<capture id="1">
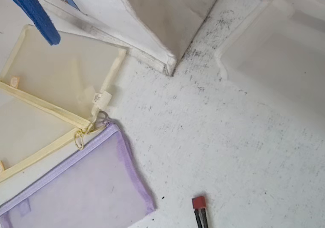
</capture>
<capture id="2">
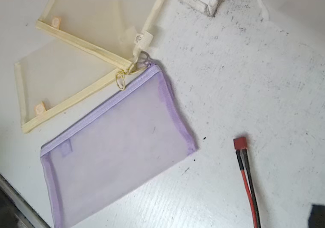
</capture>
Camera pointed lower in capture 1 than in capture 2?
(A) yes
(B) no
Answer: B
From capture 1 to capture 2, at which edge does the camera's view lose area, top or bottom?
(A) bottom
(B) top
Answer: B
